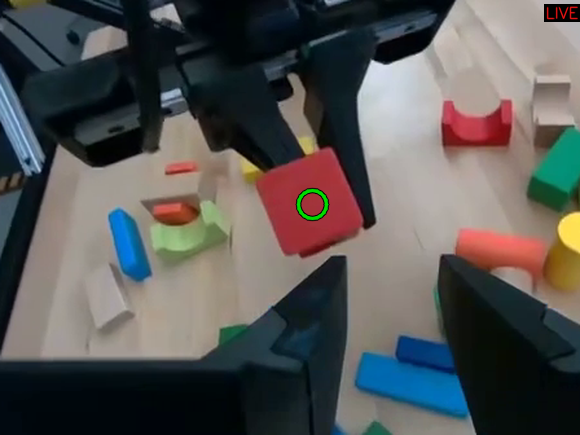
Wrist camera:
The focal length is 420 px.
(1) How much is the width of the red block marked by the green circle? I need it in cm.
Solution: 2.9cm.
